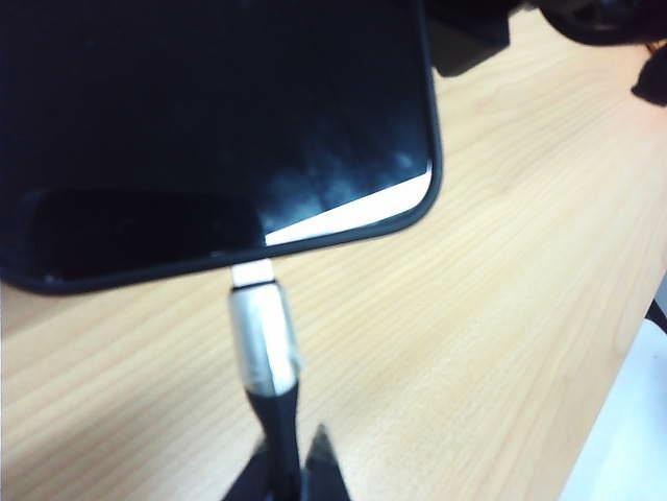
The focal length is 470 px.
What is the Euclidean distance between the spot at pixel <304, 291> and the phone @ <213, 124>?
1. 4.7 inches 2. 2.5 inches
1.
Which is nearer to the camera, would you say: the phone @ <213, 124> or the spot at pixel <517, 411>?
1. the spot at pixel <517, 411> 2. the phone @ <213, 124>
2.
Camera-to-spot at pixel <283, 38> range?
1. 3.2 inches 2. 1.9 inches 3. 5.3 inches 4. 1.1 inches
1.
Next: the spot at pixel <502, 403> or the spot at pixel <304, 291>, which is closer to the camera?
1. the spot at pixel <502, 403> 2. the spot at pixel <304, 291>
2.
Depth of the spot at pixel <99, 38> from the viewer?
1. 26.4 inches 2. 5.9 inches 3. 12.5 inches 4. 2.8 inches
4.
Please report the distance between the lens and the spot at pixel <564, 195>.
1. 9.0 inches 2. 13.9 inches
2.
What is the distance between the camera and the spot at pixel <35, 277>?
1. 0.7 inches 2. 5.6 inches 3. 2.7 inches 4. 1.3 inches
3.
